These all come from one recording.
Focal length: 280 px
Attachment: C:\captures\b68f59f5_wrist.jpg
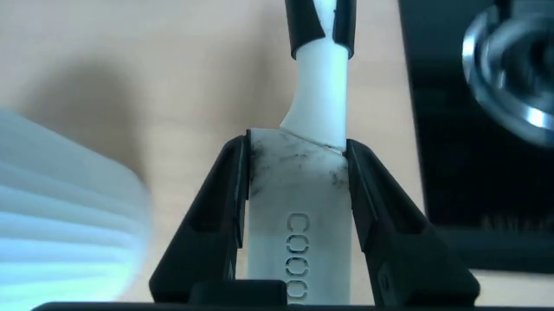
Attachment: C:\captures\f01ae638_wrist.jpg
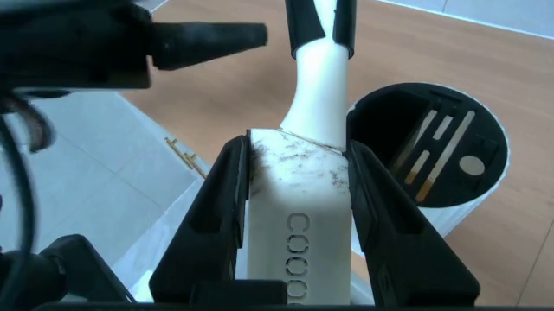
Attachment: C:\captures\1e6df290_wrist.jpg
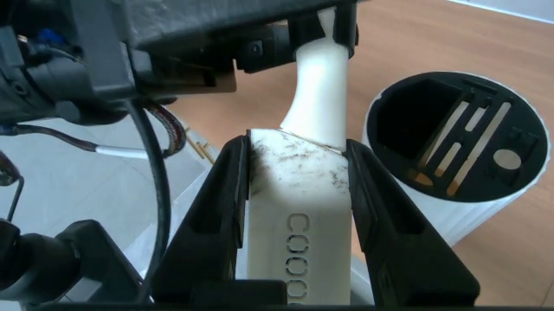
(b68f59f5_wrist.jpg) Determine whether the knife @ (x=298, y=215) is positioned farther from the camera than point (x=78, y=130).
Nope
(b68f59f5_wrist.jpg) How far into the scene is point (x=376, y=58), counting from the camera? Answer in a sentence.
The camera sees point (x=376, y=58) at a depth of 40.9 cm.
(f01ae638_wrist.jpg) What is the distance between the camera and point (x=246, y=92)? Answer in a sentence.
Relative to the camera, point (x=246, y=92) sits at a depth of 65.5 cm.
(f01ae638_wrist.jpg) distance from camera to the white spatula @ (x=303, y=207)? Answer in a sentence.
The white spatula @ (x=303, y=207) lies at roughly 12.2 cm from the camera.
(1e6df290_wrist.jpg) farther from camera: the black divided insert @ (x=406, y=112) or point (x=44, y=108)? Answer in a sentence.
For the black divided insert @ (x=406, y=112) versus point (x=44, y=108), the deeper object is the black divided insert @ (x=406, y=112).
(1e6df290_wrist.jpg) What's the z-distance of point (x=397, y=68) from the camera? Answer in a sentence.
Seen from the camera, point (x=397, y=68) lies at a depth of 57.9 cm.
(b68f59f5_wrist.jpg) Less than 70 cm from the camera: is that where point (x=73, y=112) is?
Yep
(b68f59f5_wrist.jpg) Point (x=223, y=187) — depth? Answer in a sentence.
The estimated depth of point (x=223, y=187) from the camera is 10.2 cm.
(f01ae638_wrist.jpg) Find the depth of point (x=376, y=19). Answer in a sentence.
The distance from the camera to point (x=376, y=19) comes out to 71.2 cm.
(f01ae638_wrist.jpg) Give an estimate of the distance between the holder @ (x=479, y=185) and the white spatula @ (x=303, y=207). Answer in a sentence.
Measured point to point, the holder @ (x=479, y=185) and the white spatula @ (x=303, y=207) are 19.7 cm apart.
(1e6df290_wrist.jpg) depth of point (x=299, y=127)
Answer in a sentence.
By my estimate, point (x=299, y=127) is 12.8 cm from the camera.
